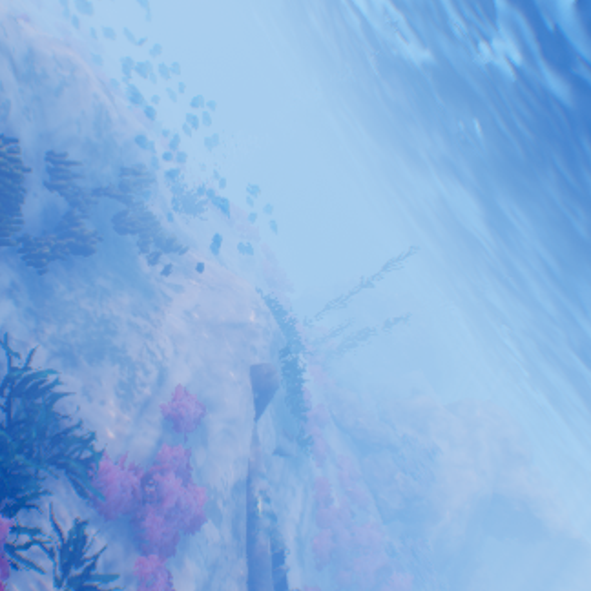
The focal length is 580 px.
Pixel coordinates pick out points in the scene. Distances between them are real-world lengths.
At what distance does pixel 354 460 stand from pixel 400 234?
38.2 meters

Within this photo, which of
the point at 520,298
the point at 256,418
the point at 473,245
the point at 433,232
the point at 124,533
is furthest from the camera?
the point at 433,232

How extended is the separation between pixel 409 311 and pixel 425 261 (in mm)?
5852

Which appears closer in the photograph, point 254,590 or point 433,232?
point 254,590

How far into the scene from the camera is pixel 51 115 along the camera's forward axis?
46.1ft

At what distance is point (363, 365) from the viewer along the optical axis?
50793mm

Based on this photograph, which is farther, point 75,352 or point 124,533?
point 75,352

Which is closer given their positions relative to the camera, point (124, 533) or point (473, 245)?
point (124, 533)

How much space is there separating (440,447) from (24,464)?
1010 inches

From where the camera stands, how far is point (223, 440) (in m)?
16.0

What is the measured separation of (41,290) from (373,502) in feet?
61.4

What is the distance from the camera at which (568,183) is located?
57.5 ft

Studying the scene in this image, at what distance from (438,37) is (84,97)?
1157 cm

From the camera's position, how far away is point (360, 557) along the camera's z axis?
906 inches

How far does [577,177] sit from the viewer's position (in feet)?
55.1

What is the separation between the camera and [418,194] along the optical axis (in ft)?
130

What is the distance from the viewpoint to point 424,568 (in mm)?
25448

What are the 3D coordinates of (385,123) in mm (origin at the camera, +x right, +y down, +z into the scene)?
(5070, -10135, 35712)

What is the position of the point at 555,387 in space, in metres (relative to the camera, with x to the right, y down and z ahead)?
(14.83, 5.43, 35.97)

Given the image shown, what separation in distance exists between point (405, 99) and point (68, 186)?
60.4 feet

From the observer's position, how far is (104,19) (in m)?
52.1

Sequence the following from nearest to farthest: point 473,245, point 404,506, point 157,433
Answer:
point 157,433
point 404,506
point 473,245

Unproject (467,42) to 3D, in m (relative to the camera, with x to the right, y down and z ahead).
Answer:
(4.89, -7.36, 18.04)
